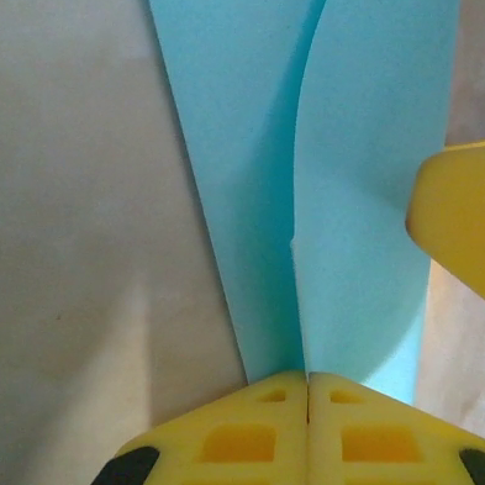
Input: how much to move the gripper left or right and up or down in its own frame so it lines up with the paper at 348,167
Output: Right 0.8 cm and up 3.9 cm.
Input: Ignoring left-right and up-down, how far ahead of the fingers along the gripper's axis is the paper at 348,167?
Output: 2.2 cm.
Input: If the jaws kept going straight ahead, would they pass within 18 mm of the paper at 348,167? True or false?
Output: False.
